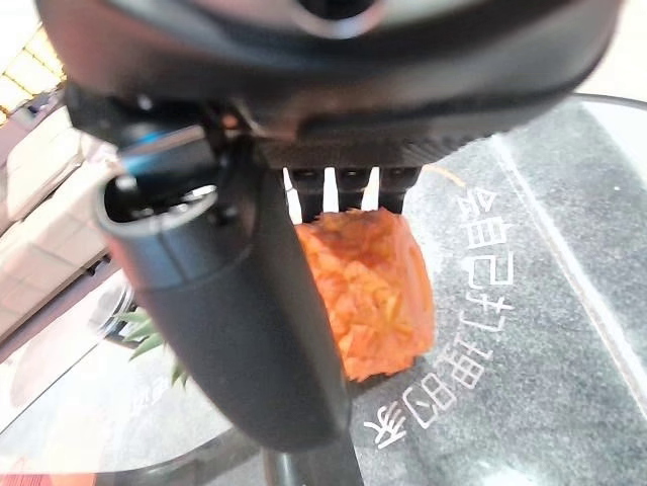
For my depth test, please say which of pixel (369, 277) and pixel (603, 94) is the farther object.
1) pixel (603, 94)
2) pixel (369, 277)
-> 1
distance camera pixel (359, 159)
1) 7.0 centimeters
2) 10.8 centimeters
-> 1
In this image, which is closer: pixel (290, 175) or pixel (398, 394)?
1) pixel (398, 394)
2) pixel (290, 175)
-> 2
